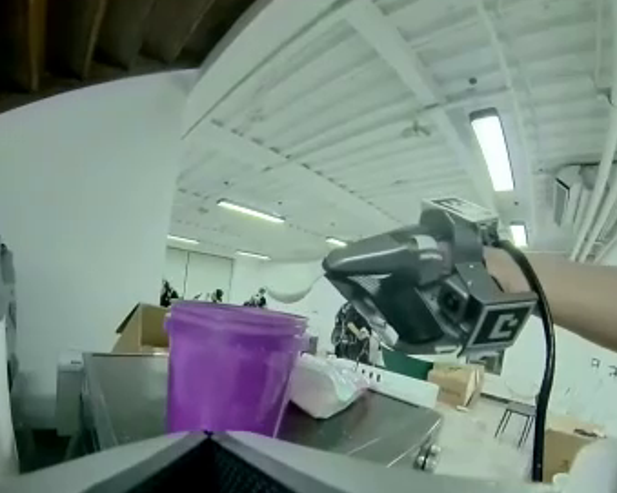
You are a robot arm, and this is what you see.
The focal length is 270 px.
Query: Of point (377, 181) and point (212, 271), which sits deeper in the scene?
Result: point (212, 271)
Query: Tell me how far into the scene point (354, 417) sits, measured from the camera. In feet, please.
Result: about 1.4 ft
Query: how far between point (212, 271) and point (333, 199)
In feet, please.
Result: about 9.4 ft
Query: Looking at this photo, what's the depth of point (266, 186) in feet?
Result: about 12.8 ft
Query: Tell me the distance from the camera to point (104, 188). In feet, please.
Result: about 4.0 ft
Query: Am I right that point (333, 199) is closer to the camera than point (204, 282), or not? True or false?
Result: true
Query: Point (104, 188) and point (204, 282): distance in feet?
Result: about 14.0 ft
